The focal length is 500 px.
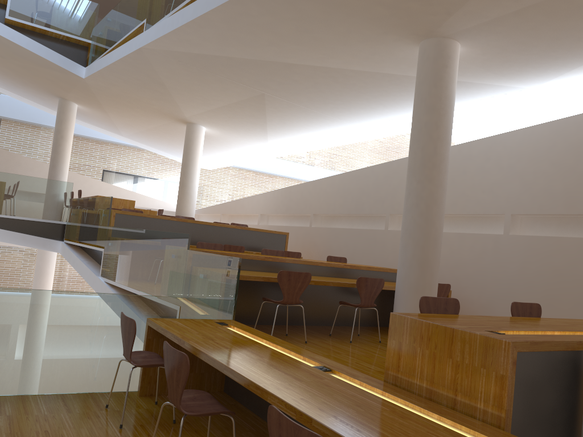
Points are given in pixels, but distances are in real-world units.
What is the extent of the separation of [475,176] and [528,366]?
197 inches

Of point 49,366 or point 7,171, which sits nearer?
point 49,366

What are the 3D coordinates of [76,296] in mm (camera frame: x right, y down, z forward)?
(-1636, 592, 3844)

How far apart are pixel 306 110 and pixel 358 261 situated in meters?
2.77

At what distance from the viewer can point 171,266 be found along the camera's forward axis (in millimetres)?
5609

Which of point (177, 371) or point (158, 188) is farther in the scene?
point (158, 188)

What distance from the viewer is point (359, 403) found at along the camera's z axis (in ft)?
7.61

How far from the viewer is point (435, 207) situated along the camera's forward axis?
5.15m

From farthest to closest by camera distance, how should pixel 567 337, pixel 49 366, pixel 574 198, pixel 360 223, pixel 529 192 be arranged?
pixel 360 223 > pixel 529 192 > pixel 574 198 > pixel 49 366 > pixel 567 337

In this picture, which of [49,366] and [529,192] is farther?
[529,192]

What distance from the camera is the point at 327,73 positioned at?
7.01 metres

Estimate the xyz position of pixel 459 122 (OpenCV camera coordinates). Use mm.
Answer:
(2463, -1417, 7415)

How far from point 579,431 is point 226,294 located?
290cm

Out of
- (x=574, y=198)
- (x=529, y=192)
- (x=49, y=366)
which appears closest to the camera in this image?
(x=49, y=366)

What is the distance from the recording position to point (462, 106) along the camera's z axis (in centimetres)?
736

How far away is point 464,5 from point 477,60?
51.9 inches

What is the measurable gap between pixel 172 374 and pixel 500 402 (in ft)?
5.24

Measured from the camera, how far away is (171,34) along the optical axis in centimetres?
650

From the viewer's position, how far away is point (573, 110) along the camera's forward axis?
5.99m

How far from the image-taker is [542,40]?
5013 millimetres

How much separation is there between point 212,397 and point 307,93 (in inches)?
232

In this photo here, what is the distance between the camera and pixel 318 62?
665cm

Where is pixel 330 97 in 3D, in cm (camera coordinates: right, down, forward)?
(61, -190, 790)
